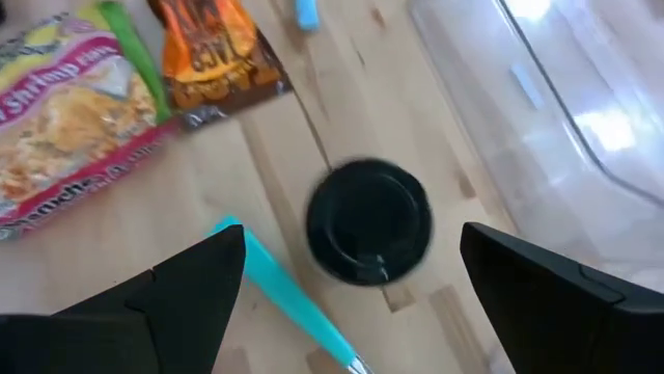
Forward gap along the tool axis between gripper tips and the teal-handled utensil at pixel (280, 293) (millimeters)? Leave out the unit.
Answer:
64
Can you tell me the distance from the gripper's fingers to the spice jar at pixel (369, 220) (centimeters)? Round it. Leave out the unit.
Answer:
1
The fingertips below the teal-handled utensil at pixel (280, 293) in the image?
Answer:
no
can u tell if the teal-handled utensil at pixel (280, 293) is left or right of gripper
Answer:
left
